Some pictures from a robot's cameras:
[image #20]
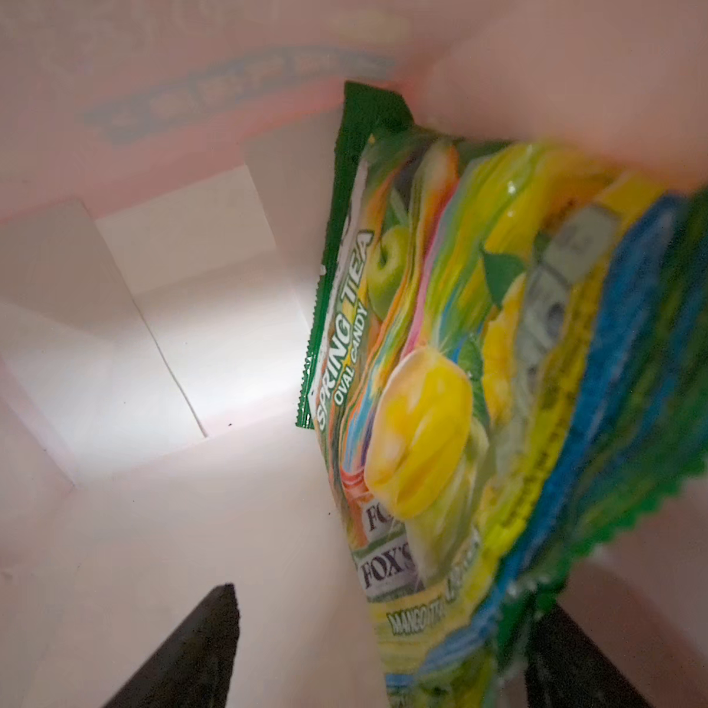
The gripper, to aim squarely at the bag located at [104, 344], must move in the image up.
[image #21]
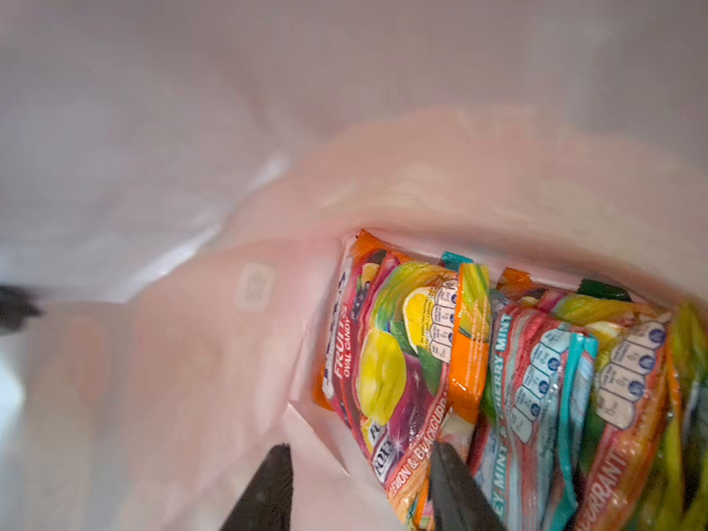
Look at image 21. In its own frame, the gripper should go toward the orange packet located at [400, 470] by 22mm to the right and 83mm down.
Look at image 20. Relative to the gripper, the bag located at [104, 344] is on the left.
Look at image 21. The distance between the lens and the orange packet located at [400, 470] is 182mm.
